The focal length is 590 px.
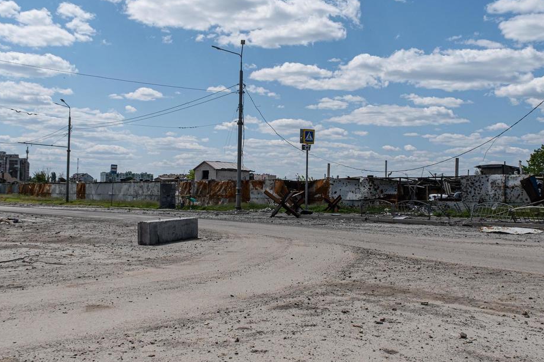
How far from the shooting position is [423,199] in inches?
1329

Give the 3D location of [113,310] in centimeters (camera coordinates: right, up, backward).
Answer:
(-197, -162, -737)

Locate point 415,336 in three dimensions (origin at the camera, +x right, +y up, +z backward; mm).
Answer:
(1495, -1613, -6058)

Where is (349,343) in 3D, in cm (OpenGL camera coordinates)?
(76, -160, -574)

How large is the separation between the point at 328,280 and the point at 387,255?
3.89 m

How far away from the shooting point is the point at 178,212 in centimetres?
3709

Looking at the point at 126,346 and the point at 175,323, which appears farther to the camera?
the point at 175,323

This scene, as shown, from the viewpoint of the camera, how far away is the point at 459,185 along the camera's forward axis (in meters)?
32.5

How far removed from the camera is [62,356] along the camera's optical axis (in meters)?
5.27

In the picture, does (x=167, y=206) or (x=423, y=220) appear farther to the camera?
(x=167, y=206)

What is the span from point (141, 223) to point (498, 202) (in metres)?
20.2

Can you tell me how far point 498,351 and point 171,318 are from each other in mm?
3606

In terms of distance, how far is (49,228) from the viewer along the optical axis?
22910 millimetres

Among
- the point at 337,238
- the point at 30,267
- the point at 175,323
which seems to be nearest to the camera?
the point at 175,323

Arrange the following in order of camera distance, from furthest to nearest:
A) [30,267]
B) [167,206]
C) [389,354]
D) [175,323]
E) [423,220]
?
[167,206]
[423,220]
[30,267]
[175,323]
[389,354]

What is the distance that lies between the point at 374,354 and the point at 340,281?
4552mm

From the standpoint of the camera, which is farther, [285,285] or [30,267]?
[30,267]

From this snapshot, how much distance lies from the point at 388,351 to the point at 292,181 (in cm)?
3442

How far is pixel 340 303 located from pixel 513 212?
19063 mm

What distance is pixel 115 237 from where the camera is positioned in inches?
722

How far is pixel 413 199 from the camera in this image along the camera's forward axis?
1305 inches

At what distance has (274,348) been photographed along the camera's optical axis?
18.3 feet

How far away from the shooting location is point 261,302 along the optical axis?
797 cm
